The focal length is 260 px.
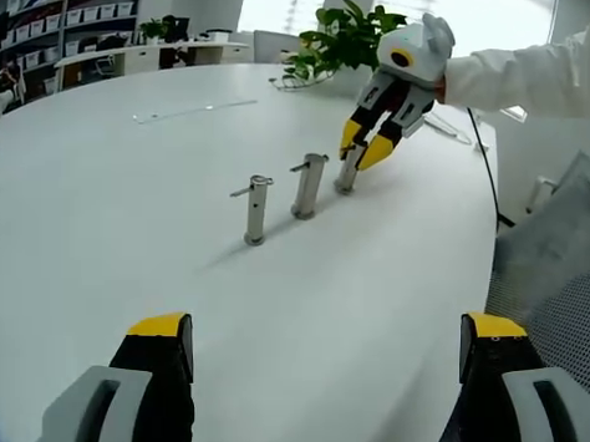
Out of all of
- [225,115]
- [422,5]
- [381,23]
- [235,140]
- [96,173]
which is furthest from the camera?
[422,5]

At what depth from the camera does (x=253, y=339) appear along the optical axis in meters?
0.166

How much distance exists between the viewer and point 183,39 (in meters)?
2.632

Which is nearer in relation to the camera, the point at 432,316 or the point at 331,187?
the point at 432,316

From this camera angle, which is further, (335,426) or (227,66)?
(227,66)

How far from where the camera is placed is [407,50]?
0.208 metres

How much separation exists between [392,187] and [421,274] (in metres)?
0.164

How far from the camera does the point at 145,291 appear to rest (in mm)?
174

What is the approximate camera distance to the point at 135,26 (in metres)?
3.016

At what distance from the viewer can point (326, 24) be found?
73.8 centimetres

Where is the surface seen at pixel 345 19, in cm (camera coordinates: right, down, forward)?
(15.1, -66.7, 67.4)

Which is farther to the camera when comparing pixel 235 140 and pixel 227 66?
pixel 227 66

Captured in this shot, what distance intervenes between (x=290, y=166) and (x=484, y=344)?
32.0 cm

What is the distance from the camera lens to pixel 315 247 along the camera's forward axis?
0.244 metres

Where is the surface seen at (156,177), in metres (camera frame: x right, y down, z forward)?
(-0.170, -0.050, 0.285)

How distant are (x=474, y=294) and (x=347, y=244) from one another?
147 millimetres

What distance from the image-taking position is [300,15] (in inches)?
99.91

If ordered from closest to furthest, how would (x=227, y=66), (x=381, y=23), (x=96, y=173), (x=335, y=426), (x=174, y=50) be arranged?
(x=335, y=426)
(x=96, y=173)
(x=381, y=23)
(x=227, y=66)
(x=174, y=50)

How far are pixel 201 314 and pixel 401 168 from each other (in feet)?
1.257

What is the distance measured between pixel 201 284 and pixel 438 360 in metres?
0.194

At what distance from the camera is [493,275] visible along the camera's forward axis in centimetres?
26.9

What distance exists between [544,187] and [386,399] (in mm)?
1915

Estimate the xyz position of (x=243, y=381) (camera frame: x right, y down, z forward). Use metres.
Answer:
(-0.034, 0.100, 0.141)
